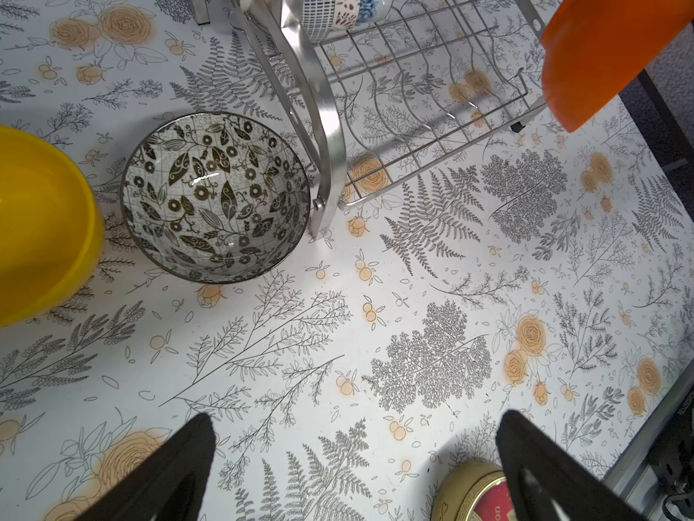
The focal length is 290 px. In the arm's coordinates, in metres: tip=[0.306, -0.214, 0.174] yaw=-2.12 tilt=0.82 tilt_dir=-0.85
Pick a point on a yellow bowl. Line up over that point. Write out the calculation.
Yellow bowl: pixel (17, 221)
Spot straight below the gripper: (295, 384)
Offset right in the image ≈ -0.193 m
Offset up in the image ≈ 0.102 m
Image right, in the arm's axes = (cos(yaw), sin(yaw)) = (cos(-2.12), sin(-2.12)) = (-0.522, -0.853)
Image up, in the arm's axes = (-sin(yaw), cos(yaw)) = (0.853, -0.522)
Move = offset right · image right + offset up · image up = -0.193 · (-0.522, -0.853) + 0.102 · (0.853, -0.522) = (0.188, 0.111) m
Goal = tip + move = (0.306, -0.214) + (0.188, 0.111) = (0.494, -0.103) m
Length of the move = √(0.188² + 0.111²) = 0.218 m
Lined up to begin with (within 0.02 m)? 0.218 ≥ 0.02, so no
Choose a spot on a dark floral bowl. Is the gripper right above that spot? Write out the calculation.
Dark floral bowl: pixel (214, 196)
Spot straight below the gripper: (295, 384)
Offset right in the image ≈ -0.076 m
Offset up in the image ≈ 0.139 m
Image right, in the arm's axes = (cos(yaw), sin(yaw)) = (cos(-2.12), sin(-2.12)) = (-0.522, -0.853)
Image up, in the arm's axes = (-sin(yaw), cos(yaw)) = (0.853, -0.522)
Move = offset right · image right + offset up · image up = -0.076 · (-0.522, -0.853) + 0.139 · (0.853, -0.522) = (0.158, -0.008) m
Goal = tip + move = (0.306, -0.214) + (0.158, -0.008) = (0.464, -0.222) m
Length of the move = √(0.158² + (-0.008)²) = 0.158 m
Lined up (within 0.02 m)? 0.158 ≥ 0.02, so no
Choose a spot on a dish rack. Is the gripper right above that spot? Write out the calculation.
Dish rack: pixel (431, 113)
Spot straight below the gripper: (295, 384)
Offset right in the image ≈ 0.146 m
Offset up in the image ≈ 0.282 m
Image right, in the arm's axes = (cos(yaw), sin(yaw)) = (cos(-2.12), sin(-2.12)) = (-0.522, -0.853)
Image up, in the arm's axes = (-sin(yaw), cos(yaw)) = (0.853, -0.522)
Move = offset right · image right + offset up · image up = 0.146 · (-0.522, -0.853) + 0.282 · (0.853, -0.522) = (0.164, -0.272) m
Goal = tip + move = (0.306, -0.214) + (0.164, -0.272) = (0.470, -0.486) m
Length of the move = √(0.164² + (-0.272)²) = 0.318 m
Lined up (within 0.02 m)? 0.318 ≥ 0.02, so no
